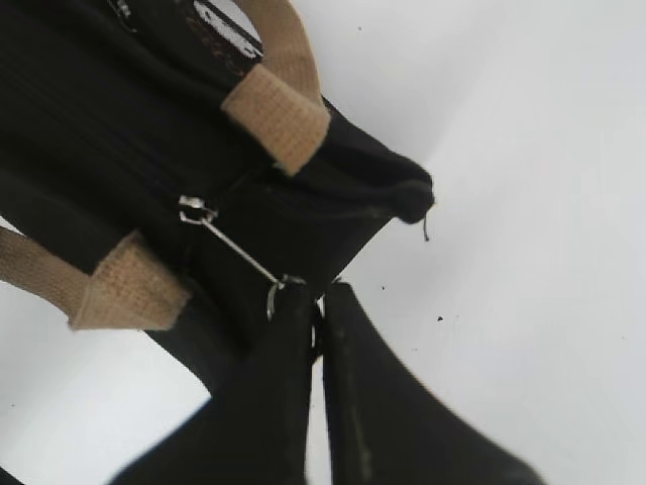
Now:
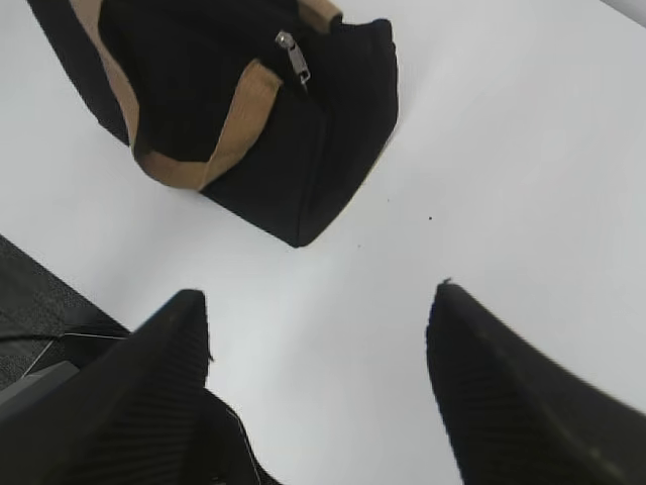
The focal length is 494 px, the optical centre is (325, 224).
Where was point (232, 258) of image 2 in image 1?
[126, 365]
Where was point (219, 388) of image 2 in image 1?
out of view
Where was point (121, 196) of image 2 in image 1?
out of view
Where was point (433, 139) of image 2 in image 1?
[447, 196]
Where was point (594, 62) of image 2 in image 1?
out of view
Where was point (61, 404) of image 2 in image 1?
on the gripper
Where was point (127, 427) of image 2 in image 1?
on the gripper
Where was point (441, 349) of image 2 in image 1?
on the gripper
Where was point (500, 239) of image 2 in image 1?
[521, 355]
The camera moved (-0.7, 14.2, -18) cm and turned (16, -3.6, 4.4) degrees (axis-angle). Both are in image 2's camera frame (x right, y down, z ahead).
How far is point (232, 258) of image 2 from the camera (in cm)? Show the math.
Same point in image 1: (126, 365)
Lens distortion: small
Corrected for the turn = (126, 365) rotated by (-16, 3.6, -4.4) degrees = (155, 542)
Parallax in y = 542 - 258 = 284 px
Pixels from centre = 542 - 224 = 318 px
Depth = (focal length × move down - pixels from centre × move ahead) / parallax = (494 × 14.2 - 318 × (-18)) / 284 = (7014.8 - (-5724)) / 284 = 12738.8 / 284 = 44.9 cm
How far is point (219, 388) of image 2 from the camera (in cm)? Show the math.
Same point in image 1: out of view, so can't triangulate
Depth by eye ≈ 42.6 cm
